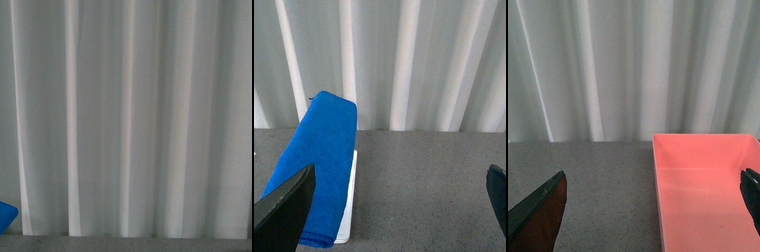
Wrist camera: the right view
For the log: distance between pixel (660, 131) and the pink bin at (710, 184)?
Options: 2 inches | 4 inches | 9 inches | 1 inch
Answer: 9 inches
How far is the desktop at (595, 179) from where the picture was taken?
Options: 10 inches | 21 inches
Answer: 21 inches
Checking: how far is the pink bin at (710, 184) from my camera right now?
Options: 58 inches | 34 inches | 20 inches
Answer: 20 inches
What is the distance between the camera and pixel (607, 131)?
Options: 16 inches | 45 inches | 9 inches | 26 inches
Answer: 26 inches
Which is nearer in depth, pixel (649, 177) or pixel (560, 197)?
Options: pixel (649, 177) | pixel (560, 197)
Answer: pixel (560, 197)
i need the depth for pixel (553, 29)
Options: 90 inches | 187 inches | 21 inches | 44 inches
Answer: 21 inches
Determine whether pixel (583, 108) is positioned at a distance of less than 37 inches from the camera.
Options: No | Yes
Answer: Yes
